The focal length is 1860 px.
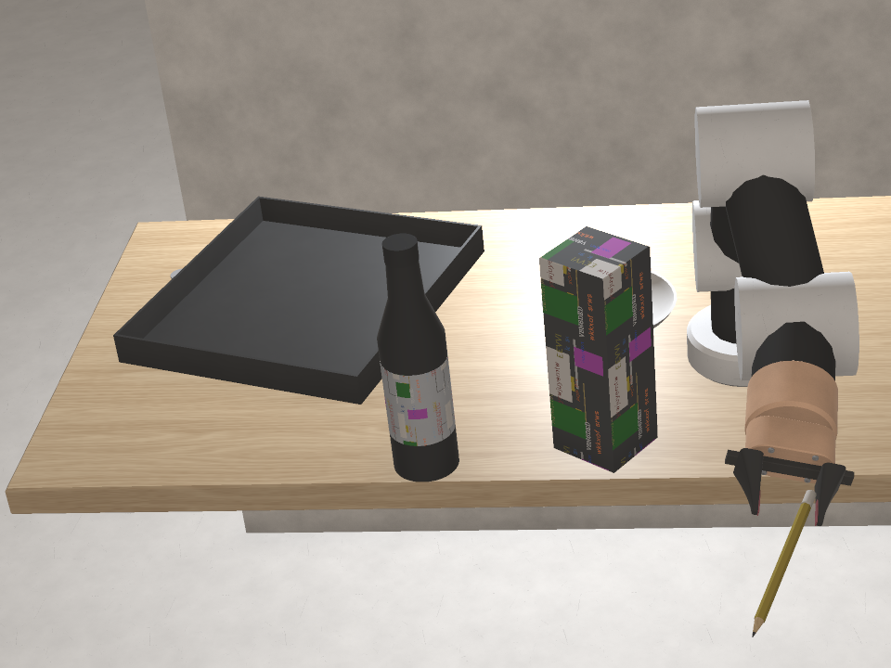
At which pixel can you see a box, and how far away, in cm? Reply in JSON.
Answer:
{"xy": [600, 347], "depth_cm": 159.0}

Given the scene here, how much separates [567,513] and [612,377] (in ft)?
3.321

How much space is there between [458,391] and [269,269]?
1.092 feet

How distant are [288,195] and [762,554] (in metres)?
0.805

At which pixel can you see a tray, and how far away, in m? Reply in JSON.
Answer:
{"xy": [292, 298], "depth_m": 1.965}

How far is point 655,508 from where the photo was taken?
8.445ft

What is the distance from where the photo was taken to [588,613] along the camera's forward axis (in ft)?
8.049

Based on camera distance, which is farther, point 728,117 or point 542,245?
point 542,245

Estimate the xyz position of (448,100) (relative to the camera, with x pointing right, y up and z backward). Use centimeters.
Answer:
(0.4, 28.5, -227.2)

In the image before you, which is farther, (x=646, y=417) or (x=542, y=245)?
(x=542, y=245)

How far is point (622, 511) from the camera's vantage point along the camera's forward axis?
8.473 ft

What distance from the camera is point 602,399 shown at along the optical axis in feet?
5.311

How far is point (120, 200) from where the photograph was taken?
3.605 meters

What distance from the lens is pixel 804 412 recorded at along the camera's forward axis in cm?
143.0

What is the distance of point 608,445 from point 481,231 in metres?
0.428

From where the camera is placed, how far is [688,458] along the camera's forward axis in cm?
166.4

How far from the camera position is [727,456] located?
4.674 ft

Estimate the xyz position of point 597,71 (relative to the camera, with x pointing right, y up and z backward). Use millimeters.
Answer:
(182, 315, -2232)

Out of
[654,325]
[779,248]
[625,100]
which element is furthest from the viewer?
[625,100]
